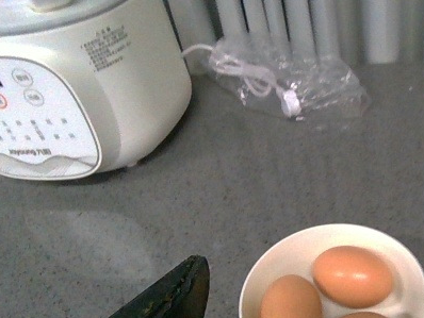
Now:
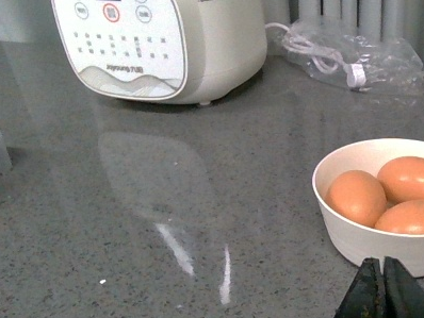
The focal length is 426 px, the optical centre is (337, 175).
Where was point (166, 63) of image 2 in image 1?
[74, 142]
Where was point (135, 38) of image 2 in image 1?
[32, 122]
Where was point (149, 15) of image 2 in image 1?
[40, 97]
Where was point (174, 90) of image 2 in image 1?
[91, 167]
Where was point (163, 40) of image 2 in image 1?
[64, 121]
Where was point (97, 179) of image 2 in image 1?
[20, 298]
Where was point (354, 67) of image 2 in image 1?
[286, 97]
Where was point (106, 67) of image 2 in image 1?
[8, 152]
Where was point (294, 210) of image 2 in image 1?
[232, 313]
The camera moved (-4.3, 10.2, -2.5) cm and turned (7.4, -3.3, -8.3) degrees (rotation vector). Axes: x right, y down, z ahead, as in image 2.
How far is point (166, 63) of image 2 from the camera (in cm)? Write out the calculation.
Same point in image 1: (74, 142)
Lens distortion: small
Corrected for the turn = (74, 142) rotated by (-7.4, 3.3, 8.3) degrees = (112, 163)
Parallax in y = 163 - 63 = 100 px
Pixels from centre = 163 - 175 = -12 px
Depth = (focal length · move down - pixels from centre · move ahead) / parallax = (426 · 10.2 - (-12) · (-2.5)) / 100 = (4345.2 - 30) / 100 = 4315.2 / 100 = 43.2 cm
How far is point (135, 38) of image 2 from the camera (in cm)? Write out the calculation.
Same point in image 1: (32, 122)
Lens distortion: too large to triangulate
Estimated depth ≈ 42.4 cm
